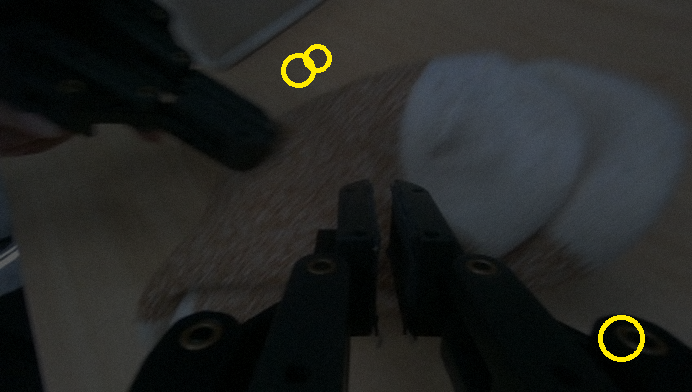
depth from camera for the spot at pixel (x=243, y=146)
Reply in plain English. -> From the lens, the spot at pixel (x=243, y=146) is about 0.142 m away.
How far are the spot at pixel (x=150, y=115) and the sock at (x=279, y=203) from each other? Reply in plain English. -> Measured point to point, the spot at pixel (x=150, y=115) and the sock at (x=279, y=203) are 0.060 m apart.
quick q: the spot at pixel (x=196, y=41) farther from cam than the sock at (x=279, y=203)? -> Yes
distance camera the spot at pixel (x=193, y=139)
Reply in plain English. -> The distance from the camera to the spot at pixel (x=193, y=139) is 0.143 m.
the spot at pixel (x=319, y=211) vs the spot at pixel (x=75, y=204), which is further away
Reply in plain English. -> Between the spot at pixel (x=319, y=211) and the spot at pixel (x=75, y=204), the one lying at greater depth is the spot at pixel (x=75, y=204).
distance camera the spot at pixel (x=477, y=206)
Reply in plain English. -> The distance between the lens and the spot at pixel (x=477, y=206) is 0.101 m.
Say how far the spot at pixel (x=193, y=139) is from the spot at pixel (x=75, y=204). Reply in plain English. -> The 3D distance between the spot at pixel (x=193, y=139) and the spot at pixel (x=75, y=204) comes to 0.161 m.
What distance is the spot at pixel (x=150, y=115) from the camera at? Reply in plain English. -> The photo places the spot at pixel (x=150, y=115) at a depth of 0.132 m.
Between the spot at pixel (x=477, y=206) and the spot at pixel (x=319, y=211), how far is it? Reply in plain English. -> The spot at pixel (x=319, y=211) and the spot at pixel (x=477, y=206) are 0.049 m apart.
